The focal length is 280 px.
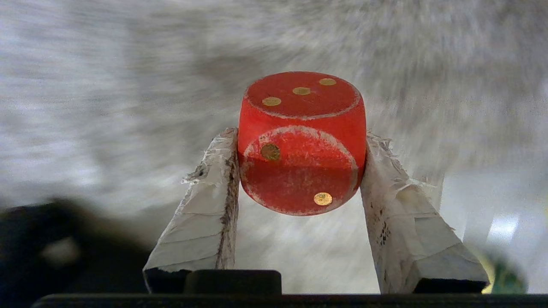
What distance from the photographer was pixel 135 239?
0.467 m

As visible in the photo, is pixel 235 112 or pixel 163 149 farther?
pixel 163 149

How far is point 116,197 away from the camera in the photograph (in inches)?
16.14

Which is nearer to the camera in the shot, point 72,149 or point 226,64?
point 226,64

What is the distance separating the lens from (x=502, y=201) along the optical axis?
13.37 inches

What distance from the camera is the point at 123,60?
28.5cm

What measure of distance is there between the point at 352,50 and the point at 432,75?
0.082 m

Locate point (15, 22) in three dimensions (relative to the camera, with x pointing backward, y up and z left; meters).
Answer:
(-0.273, 0.132, 0.259)

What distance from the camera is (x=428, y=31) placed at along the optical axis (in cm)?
24.0

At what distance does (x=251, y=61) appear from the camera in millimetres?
271

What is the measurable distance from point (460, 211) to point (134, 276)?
0.517 meters

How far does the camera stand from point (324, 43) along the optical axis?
255 millimetres

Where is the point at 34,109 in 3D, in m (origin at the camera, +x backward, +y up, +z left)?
(-0.331, 0.056, 0.293)

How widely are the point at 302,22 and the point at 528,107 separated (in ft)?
0.786

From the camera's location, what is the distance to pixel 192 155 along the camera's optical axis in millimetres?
348

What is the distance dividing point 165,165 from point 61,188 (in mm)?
188

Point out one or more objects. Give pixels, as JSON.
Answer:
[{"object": "red die", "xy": [302, 141]}]

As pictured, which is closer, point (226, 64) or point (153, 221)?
point (226, 64)
